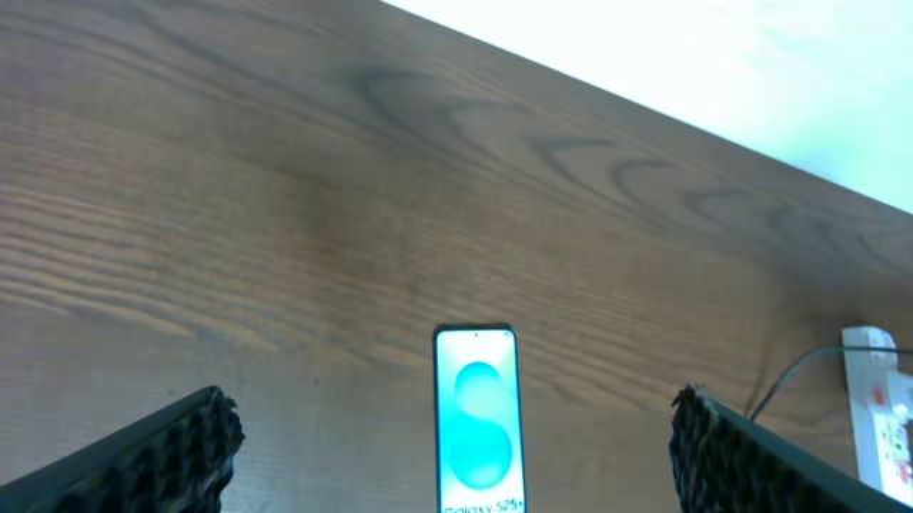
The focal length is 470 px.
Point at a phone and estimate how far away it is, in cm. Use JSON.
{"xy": [477, 369], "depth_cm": 39.3}
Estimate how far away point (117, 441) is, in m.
0.07
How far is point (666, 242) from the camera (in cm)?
51.3
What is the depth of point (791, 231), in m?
0.59
